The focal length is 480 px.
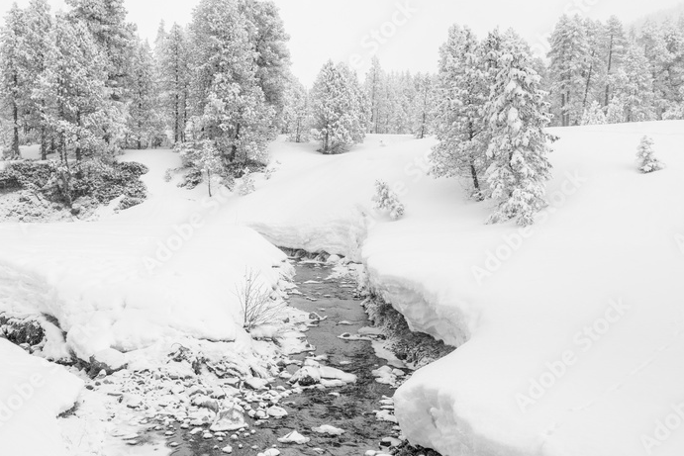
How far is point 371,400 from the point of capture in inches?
450

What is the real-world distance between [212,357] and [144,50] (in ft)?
124

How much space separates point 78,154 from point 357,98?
1410 inches

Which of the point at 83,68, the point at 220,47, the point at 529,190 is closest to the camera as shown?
the point at 529,190

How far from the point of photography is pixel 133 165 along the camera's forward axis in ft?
112

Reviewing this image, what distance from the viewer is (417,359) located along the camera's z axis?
1348 centimetres

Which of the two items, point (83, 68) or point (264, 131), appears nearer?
point (83, 68)

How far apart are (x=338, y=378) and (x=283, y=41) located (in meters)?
34.5

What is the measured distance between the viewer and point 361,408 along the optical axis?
36.4 feet

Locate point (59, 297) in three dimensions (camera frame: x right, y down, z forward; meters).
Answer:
(-7.90, 1.95, 12.73)

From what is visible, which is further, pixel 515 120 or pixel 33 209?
pixel 33 209

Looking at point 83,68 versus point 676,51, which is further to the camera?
point 676,51

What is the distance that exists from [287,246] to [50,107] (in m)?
18.9

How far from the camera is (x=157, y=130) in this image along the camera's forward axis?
134 feet

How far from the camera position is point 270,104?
4030cm

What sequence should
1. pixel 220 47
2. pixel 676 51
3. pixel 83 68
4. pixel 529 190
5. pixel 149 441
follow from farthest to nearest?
pixel 676 51, pixel 220 47, pixel 83 68, pixel 529 190, pixel 149 441

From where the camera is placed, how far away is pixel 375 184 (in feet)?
94.8

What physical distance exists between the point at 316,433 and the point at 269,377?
8.64 feet

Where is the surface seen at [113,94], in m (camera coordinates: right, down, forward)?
(-17.29, -10.11, 34.42)

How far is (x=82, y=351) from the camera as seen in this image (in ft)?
38.0

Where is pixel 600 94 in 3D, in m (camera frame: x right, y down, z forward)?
(25.77, -13.51, 51.01)

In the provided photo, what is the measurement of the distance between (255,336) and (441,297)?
5685 millimetres

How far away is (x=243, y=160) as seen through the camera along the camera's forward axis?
36.1 metres
